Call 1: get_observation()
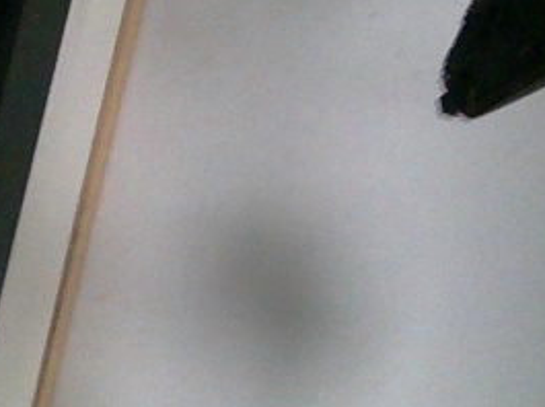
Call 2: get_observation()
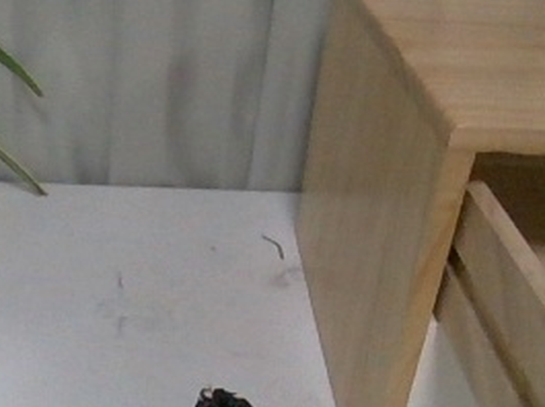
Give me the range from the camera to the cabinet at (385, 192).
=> Looks like 41.3 cm.
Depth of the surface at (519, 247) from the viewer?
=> Around 30.8 cm.
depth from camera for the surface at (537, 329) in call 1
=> Maybe 21.8 cm.
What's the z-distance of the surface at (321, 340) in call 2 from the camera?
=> I'd estimate 54.1 cm.
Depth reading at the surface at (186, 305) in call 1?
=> Around 22.5 cm.
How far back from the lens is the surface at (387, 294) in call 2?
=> It's about 39.8 cm away.
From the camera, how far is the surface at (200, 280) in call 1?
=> 22.5 cm from the camera.
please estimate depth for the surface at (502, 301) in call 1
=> About 21.9 cm from the camera.
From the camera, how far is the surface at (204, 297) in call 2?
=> Looks like 57.2 cm.
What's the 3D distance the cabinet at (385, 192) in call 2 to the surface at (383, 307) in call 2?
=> The distance is about 5.6 cm.
